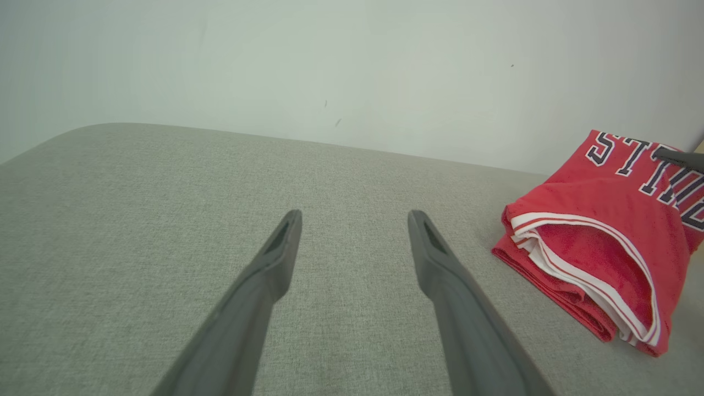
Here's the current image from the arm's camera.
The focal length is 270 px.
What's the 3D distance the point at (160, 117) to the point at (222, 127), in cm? approx. 11.2 cm
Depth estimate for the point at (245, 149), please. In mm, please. approx. 363 mm
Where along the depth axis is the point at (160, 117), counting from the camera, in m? approx. 0.491 m
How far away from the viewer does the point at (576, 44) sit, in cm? approx. 57.4 cm
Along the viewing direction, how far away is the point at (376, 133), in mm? approx. 600 mm
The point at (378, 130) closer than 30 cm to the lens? no
